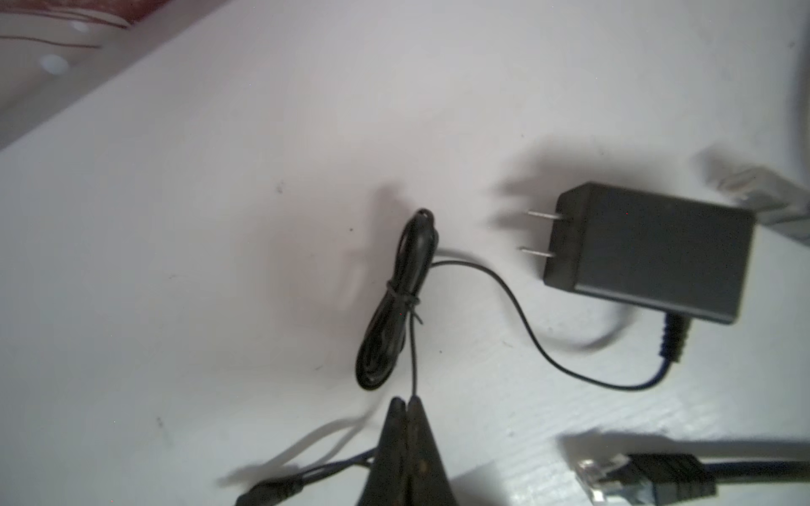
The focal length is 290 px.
If the loose black plug at 614,477 switched sides relative to the gripper, would it end up on the camera's right? no
Were the loose black plug at 614,477 moved across to the gripper's other side, would it appear right of the gripper in the image? no
